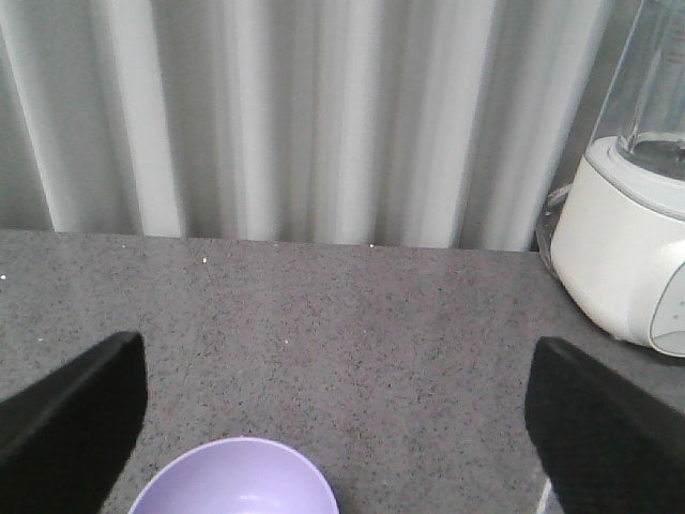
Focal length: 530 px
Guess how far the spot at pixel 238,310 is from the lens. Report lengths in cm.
59.5 cm
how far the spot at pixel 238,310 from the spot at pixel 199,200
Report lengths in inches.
7.6 in
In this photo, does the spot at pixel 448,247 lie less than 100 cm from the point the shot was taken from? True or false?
true
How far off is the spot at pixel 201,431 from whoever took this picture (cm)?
45.8 cm
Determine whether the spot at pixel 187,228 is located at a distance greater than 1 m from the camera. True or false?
false
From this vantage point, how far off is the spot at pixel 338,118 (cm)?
64.9 cm
